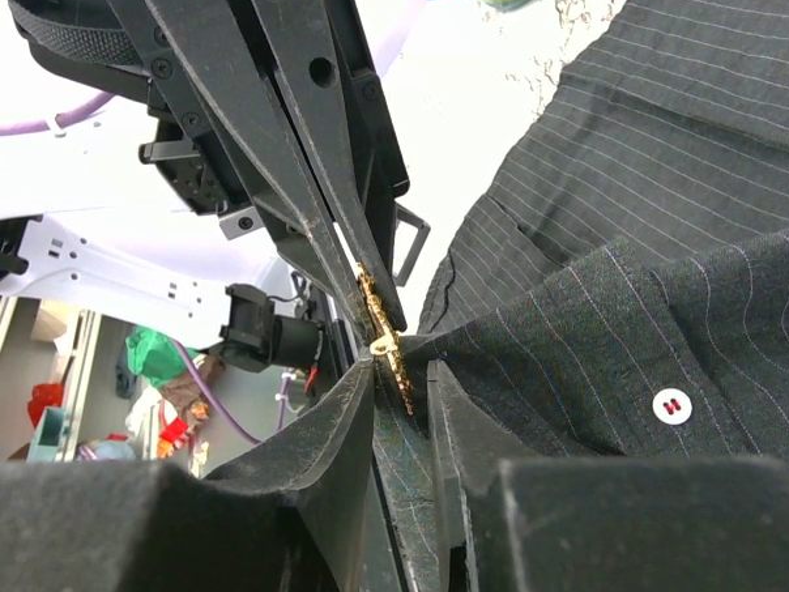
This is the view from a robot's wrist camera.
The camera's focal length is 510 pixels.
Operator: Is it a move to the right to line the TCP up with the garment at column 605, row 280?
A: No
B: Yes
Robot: B
